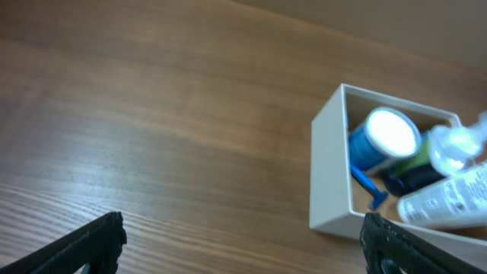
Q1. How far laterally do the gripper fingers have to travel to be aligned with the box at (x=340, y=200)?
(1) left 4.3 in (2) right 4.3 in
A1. (2)

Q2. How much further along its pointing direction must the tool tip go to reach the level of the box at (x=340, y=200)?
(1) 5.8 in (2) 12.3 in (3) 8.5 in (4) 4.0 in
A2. (1)

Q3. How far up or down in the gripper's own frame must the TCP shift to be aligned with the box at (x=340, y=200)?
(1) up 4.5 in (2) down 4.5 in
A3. (2)

